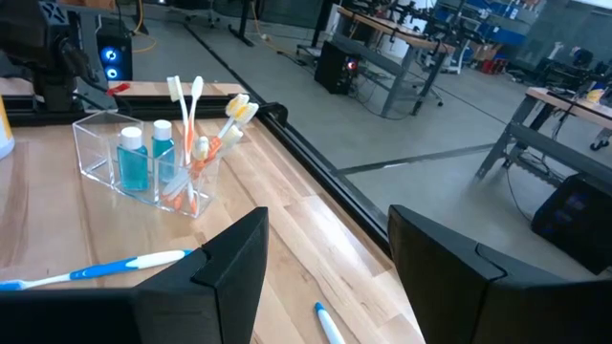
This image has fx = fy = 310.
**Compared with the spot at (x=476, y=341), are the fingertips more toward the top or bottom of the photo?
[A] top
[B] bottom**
A

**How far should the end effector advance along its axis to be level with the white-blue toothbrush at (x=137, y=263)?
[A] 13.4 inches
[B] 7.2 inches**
B

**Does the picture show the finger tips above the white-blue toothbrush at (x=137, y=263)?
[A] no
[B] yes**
B

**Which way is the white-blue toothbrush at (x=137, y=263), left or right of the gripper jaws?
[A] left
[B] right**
A

